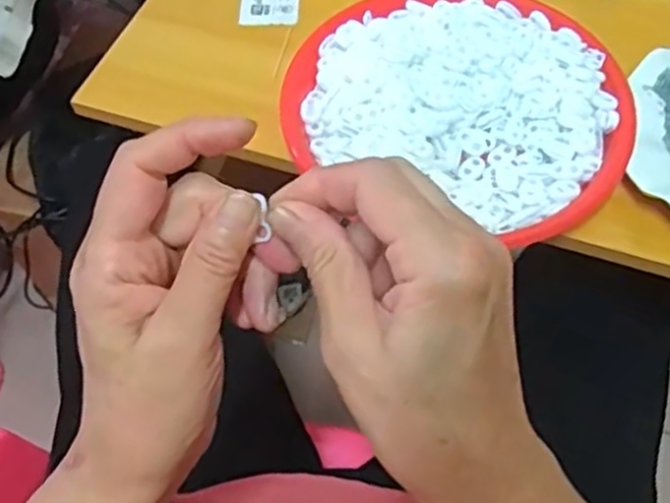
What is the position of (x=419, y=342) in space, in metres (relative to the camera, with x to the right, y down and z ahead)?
(0.026, 0.027, 0.228)

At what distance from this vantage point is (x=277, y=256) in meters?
0.275

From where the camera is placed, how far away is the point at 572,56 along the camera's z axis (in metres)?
0.499

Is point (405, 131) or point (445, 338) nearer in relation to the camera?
point (445, 338)

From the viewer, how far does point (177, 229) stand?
27.0cm

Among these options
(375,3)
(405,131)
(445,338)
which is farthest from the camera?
(375,3)

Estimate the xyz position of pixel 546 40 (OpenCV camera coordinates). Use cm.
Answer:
(15.0, -15.0, 50.5)

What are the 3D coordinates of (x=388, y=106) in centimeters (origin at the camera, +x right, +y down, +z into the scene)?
(3.6, -9.9, 48.9)

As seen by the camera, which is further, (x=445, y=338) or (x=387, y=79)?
(x=387, y=79)

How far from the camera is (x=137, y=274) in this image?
25.7cm

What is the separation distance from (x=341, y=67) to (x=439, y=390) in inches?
12.94

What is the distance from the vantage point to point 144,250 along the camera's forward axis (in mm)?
259

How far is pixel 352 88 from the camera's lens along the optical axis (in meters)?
0.495

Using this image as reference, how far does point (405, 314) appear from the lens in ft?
0.757

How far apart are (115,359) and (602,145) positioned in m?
0.352

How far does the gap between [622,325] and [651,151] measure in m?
0.120

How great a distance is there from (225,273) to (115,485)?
3.22 inches

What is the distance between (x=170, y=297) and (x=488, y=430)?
11.6cm

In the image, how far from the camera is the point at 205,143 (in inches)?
9.94

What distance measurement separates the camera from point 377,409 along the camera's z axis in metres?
0.237

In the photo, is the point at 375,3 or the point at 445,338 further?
the point at 375,3

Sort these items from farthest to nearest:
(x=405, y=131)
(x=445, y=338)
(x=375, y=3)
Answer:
(x=375, y=3) → (x=405, y=131) → (x=445, y=338)

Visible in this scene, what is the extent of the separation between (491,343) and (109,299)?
12.8 centimetres
